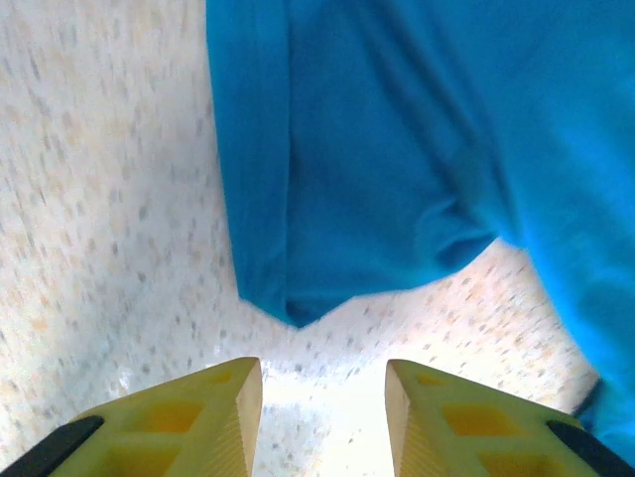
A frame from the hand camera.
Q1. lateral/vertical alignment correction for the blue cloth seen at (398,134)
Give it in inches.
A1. right by 1.2 and up by 1.5

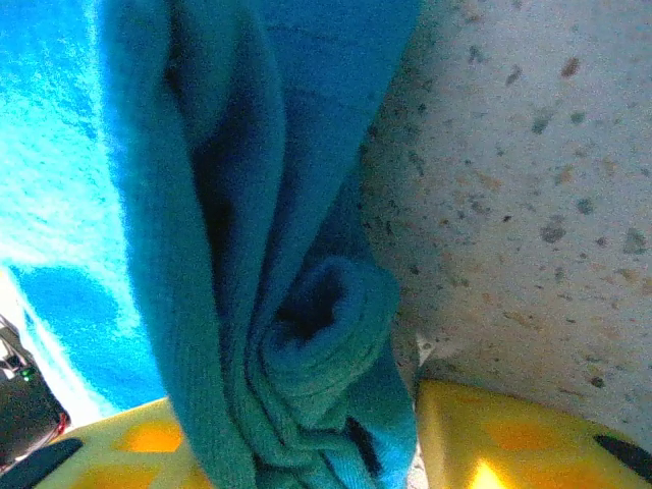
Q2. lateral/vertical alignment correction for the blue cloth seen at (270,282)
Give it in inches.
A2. left by 0.4 and up by 1.6

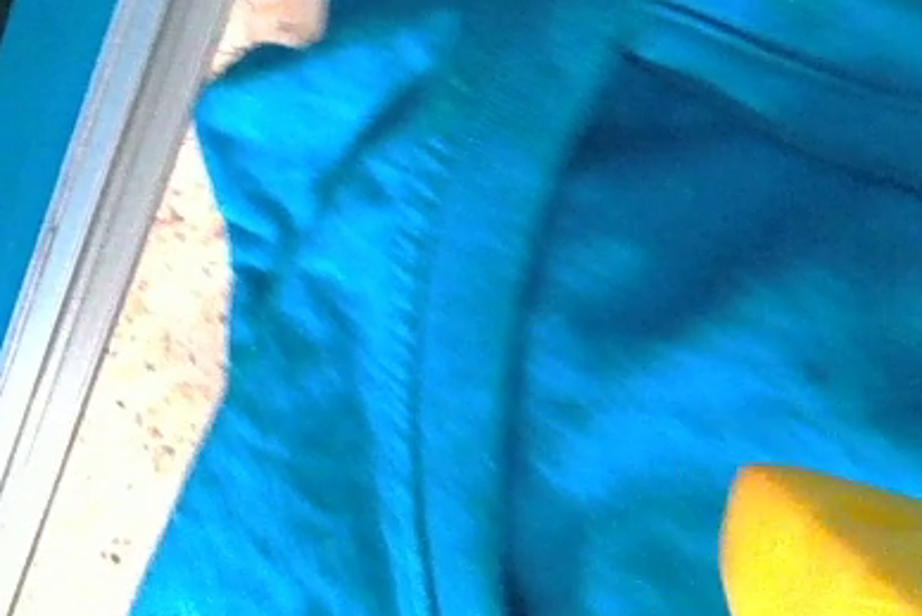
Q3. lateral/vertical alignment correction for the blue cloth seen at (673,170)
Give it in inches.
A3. right by 1.8 and up by 0.6

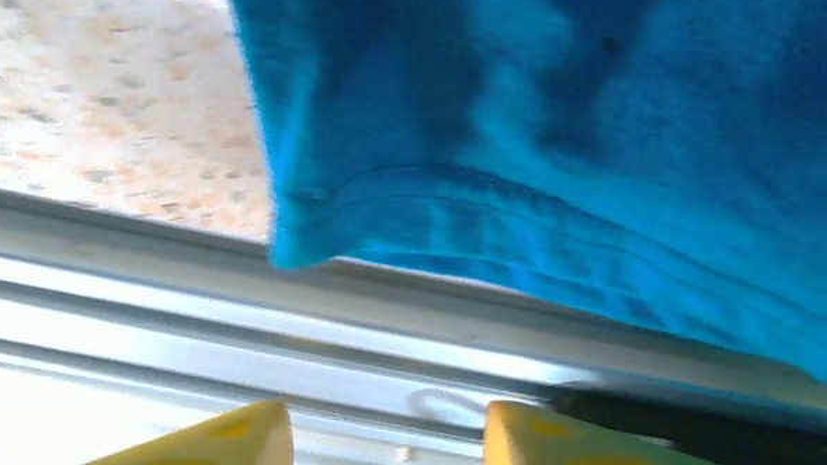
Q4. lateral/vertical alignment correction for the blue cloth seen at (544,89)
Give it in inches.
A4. right by 1.0 and up by 2.1

